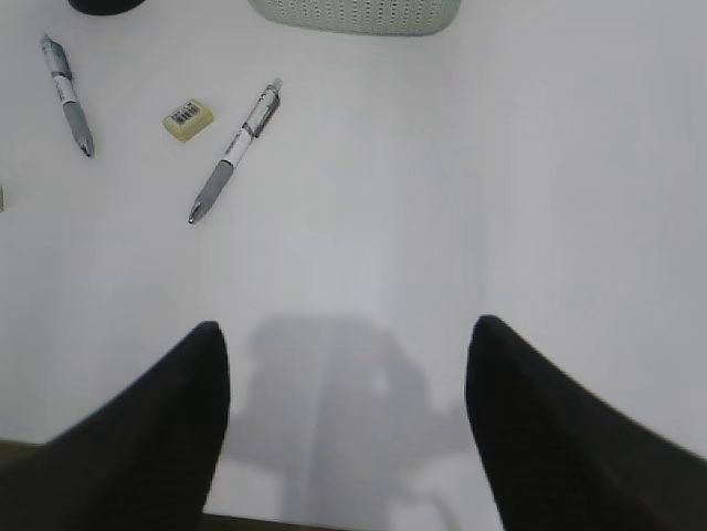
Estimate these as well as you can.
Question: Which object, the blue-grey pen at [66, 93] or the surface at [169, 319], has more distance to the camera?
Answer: In terms of distance to the camera, between the blue-grey pen at [66, 93] and the surface at [169, 319] the larger belongs to the blue-grey pen at [66, 93].

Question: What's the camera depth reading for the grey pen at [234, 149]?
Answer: Seen from the camera, the grey pen at [234, 149] lies at a depth of 0.404 meters.

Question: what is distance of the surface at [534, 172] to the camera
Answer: Seen from the camera, the surface at [534, 172] lies at a depth of 0.406 meters.

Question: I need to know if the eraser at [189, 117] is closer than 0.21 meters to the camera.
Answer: no

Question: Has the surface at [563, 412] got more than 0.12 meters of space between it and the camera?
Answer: no

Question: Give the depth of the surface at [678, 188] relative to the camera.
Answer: The camera is separated from the surface at [678, 188] by 0.401 meters.

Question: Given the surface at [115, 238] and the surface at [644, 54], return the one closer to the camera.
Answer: Of the surface at [644, 54] and the surface at [115, 238], the one nearer the lens is the surface at [115, 238].

